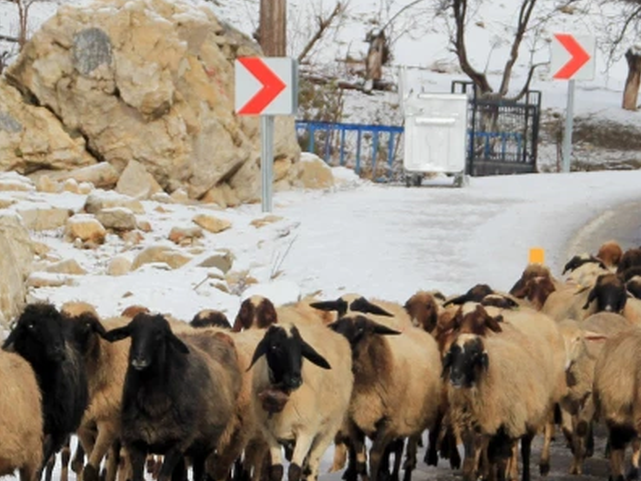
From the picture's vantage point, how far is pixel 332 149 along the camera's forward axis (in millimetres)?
35232

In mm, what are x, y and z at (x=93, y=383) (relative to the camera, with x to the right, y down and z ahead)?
(-1285, 805, 11168)

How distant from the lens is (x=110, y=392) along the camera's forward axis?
11.2m

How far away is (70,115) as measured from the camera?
24.8 m

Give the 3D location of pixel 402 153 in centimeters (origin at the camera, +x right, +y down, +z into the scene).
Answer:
(140, -150, 3398)

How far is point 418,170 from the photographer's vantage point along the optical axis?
28.8 m

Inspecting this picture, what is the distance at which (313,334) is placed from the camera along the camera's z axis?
12.0 m

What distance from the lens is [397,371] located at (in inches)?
484

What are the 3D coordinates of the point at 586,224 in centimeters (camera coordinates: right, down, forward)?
(349, -21, 2608)

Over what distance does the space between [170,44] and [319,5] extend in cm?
2972

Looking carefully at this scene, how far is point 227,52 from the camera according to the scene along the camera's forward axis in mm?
26235

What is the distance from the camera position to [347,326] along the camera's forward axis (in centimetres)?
1232

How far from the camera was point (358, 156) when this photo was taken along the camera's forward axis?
34.4 metres

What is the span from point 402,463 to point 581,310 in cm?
257

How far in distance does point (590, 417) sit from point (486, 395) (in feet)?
5.51
